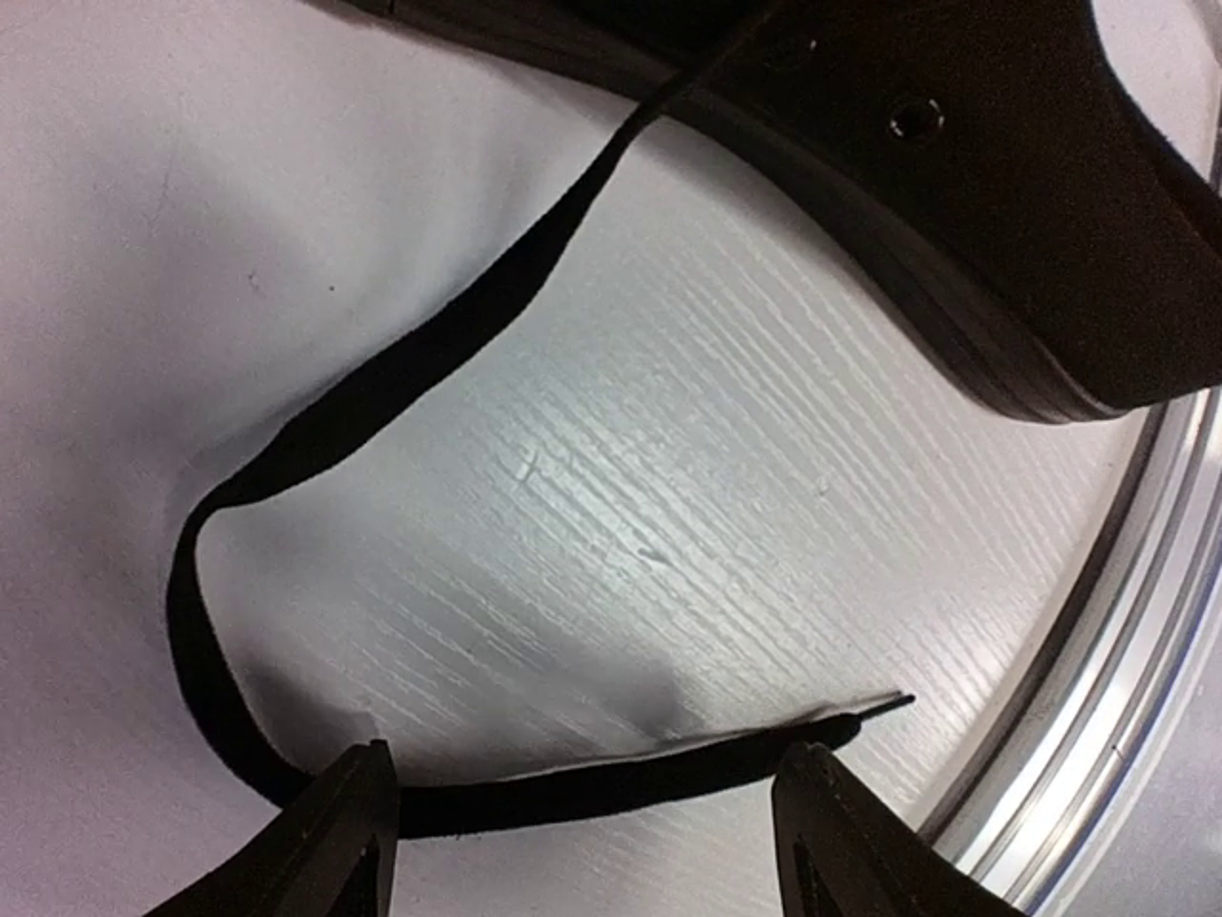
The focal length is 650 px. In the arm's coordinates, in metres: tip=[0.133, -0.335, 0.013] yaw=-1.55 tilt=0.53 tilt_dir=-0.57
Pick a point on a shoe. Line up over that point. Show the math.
Shoe: at (965, 142)
Going straight down, the gripper lands at: (571, 738)
Offset right in the picture ≈ 0.048 m
Offset up in the picture ≈ 0.096 m
Picture right, in the arm's axes = (cos(yaw), sin(yaw)) = (cos(-1.55), sin(-1.55)) = (0.021, -1.000)
Picture up, in the arm's axes = (-sin(yaw), cos(yaw)) = (1.000, 0.021)
Move = offset right · picture right + offset up · picture up = 0.048 · (0.021, -1.000) + 0.096 · (1.000, 0.021) = (0.097, -0.046) m
Goal = tip + move = (0.133, -0.335) + (0.097, -0.046) = (0.230, -0.381) m
Length of the move = √(0.097² + (-0.046)²) = 0.107 m
Lined up already (within 0.02 m)? 0.107 ≥ 0.02, so no
